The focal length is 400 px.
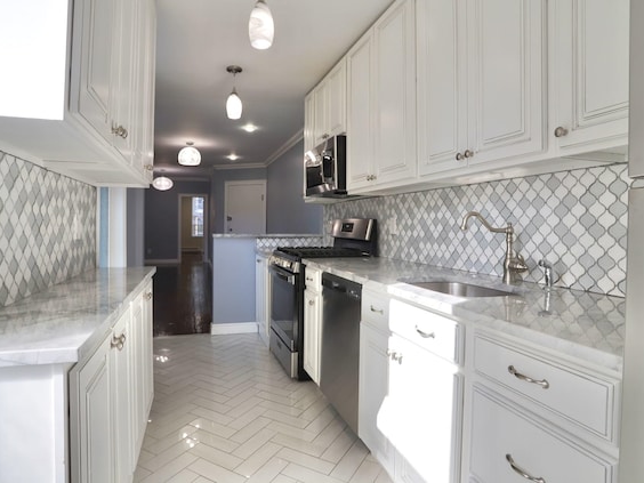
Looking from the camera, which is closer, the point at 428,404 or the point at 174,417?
the point at 428,404

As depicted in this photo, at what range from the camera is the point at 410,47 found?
6.68ft

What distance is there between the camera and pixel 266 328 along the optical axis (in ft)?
12.5

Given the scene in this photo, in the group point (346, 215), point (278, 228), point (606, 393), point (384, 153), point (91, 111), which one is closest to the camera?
point (606, 393)

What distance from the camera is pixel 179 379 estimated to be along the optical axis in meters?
2.88

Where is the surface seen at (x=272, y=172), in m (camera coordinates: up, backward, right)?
(1.31, -7.56, -0.96)

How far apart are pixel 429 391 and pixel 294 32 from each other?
2150mm

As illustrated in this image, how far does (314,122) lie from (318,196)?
0.64m

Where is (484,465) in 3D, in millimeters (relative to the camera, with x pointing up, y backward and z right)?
(-638, -1152, 462)

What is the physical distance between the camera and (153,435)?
209 centimetres

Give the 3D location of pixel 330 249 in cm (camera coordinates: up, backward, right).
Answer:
(-7, -336, 7)

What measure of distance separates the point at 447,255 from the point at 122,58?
1795mm

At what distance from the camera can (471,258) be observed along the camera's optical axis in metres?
2.04

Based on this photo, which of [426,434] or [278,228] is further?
[278,228]

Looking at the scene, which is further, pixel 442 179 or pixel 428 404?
pixel 442 179

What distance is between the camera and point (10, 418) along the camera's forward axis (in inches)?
30.5

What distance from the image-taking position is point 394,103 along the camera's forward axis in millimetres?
2189

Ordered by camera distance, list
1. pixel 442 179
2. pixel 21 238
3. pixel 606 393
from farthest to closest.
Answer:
pixel 442 179 → pixel 21 238 → pixel 606 393

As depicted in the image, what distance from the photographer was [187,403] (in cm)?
250

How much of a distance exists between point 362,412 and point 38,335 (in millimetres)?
1524

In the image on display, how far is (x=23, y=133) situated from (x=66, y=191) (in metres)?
0.92

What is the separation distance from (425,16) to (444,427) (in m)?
1.79

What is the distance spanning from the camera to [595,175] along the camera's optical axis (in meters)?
1.47
